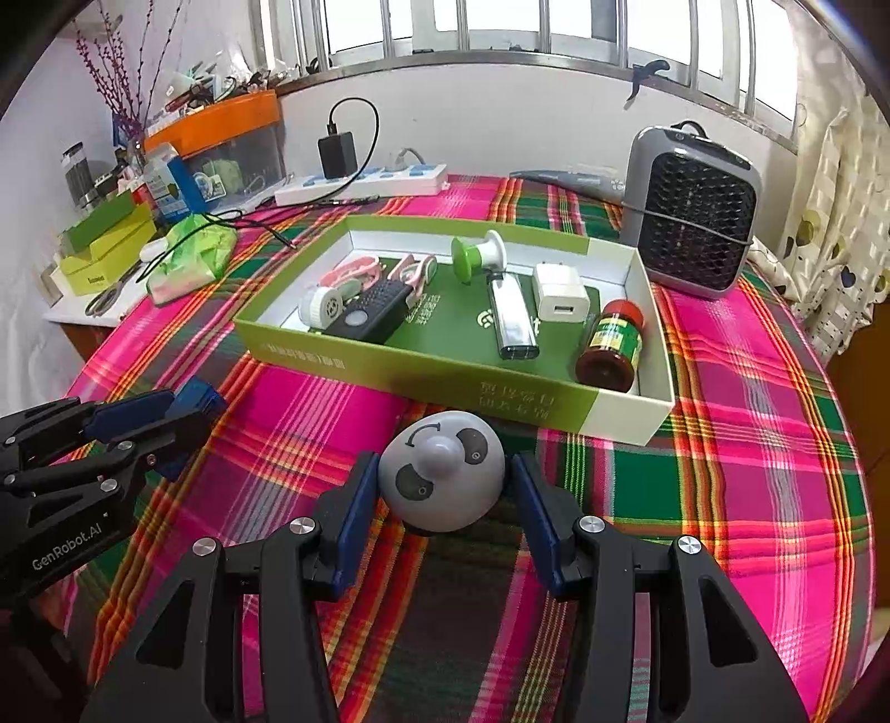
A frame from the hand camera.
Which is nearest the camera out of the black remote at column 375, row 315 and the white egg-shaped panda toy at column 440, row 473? the white egg-shaped panda toy
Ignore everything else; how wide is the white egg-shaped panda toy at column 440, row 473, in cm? 4.4 cm
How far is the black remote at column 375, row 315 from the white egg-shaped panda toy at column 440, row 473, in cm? 10.9 cm
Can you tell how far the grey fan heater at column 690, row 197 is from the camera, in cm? 17.3 cm
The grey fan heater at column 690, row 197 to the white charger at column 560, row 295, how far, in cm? 13.5 cm
